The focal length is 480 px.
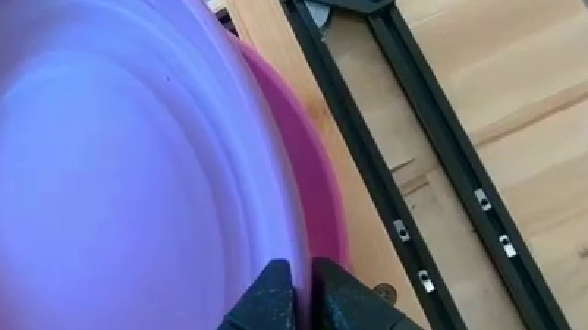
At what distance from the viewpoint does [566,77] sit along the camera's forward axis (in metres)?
0.346

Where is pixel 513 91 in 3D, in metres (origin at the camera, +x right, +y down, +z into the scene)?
(0.153, -0.050, 0.348)

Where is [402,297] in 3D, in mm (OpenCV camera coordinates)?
(39, 48, 174)

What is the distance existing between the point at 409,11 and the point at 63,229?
0.295 meters

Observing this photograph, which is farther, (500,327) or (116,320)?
(500,327)

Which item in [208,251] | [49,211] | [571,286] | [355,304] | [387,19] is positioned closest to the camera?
[355,304]

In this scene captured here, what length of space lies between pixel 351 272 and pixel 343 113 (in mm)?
197

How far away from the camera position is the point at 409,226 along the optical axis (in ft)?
1.083

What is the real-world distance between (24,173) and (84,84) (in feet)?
0.151

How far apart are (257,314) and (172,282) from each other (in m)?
0.086

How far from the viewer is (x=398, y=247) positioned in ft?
1.074

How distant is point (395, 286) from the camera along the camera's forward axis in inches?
6.88

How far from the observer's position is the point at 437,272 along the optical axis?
324 millimetres

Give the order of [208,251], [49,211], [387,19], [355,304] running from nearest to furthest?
[355,304] < [208,251] < [49,211] < [387,19]

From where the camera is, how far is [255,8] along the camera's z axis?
0.200 m

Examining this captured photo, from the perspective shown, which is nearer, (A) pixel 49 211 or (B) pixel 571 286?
(A) pixel 49 211

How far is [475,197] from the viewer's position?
1.084 ft

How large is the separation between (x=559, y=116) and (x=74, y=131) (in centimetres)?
31.4

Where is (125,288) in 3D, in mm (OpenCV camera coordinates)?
(-59, 43, 159)

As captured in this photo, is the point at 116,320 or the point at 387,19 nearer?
the point at 116,320

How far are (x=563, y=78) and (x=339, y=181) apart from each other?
0.241 meters

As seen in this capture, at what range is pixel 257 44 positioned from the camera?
19.8cm

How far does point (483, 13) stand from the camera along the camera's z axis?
1.185ft
